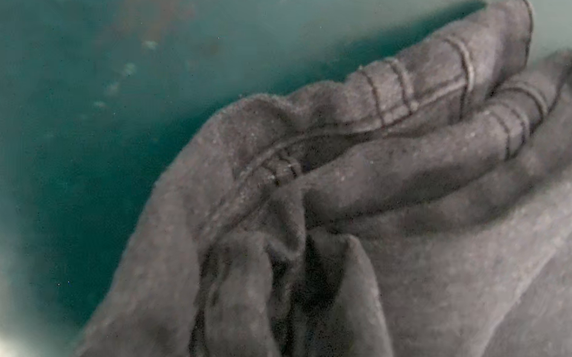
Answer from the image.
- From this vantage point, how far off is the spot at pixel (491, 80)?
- Around 5 inches
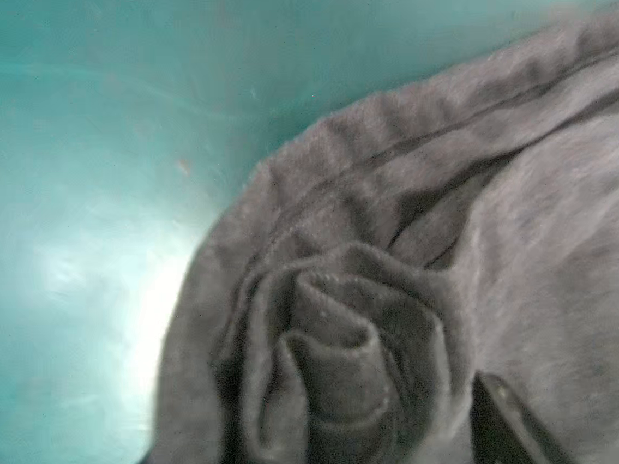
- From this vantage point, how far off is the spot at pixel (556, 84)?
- Around 5 inches
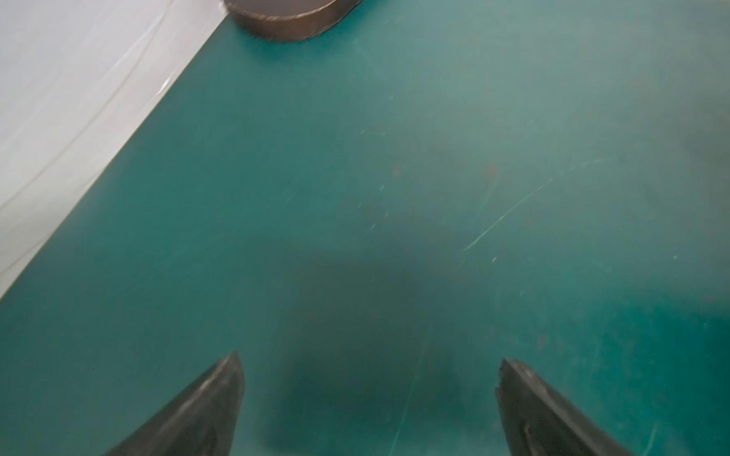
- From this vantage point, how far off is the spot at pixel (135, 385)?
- Around 6 inches
